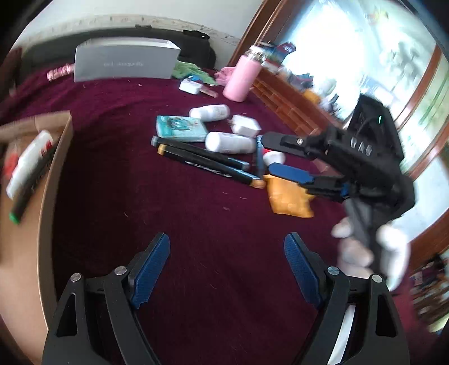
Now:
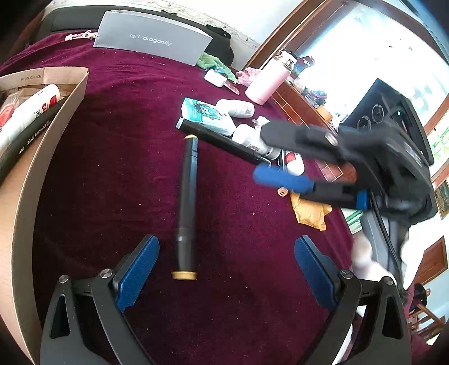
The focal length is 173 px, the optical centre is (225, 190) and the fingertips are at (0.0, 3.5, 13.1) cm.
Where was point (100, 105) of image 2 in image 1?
[88, 137]
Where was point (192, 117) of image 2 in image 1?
[164, 134]
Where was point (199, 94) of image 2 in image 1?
[174, 107]
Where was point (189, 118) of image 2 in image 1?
[161, 135]
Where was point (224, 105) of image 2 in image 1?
[195, 114]
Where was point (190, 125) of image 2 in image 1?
[162, 142]
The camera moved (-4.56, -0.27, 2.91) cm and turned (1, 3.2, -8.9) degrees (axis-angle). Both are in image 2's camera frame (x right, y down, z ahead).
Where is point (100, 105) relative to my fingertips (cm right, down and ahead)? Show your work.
In image 1: (88, 137)
Lens distortion: too large to triangulate
Estimated depth ~ 14.2 cm
Right of the camera ~ -14.5 cm
Down from the camera ~ -9.8 cm
Offset = (right, down, depth) - fingertips = (-14.5, -9.8, 14.2) - (0.0, 3.5, 13.1) = (-14.5, -13.3, 1.1) cm
Between the fingers? no
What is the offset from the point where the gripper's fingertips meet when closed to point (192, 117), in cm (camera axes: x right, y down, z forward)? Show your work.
In image 1: (164, 134)
Lens distortion: too large to triangulate
Estimated depth ~ 19.3 cm
Right of the camera ~ -4.0 cm
Down from the camera ~ -8.7 cm
Offset = (right, down, depth) - fingertips = (-4.0, -8.7, 19.3) - (0.0, 3.5, 13.1) = (-4.0, -12.2, 6.2) cm
Between the fingers? no
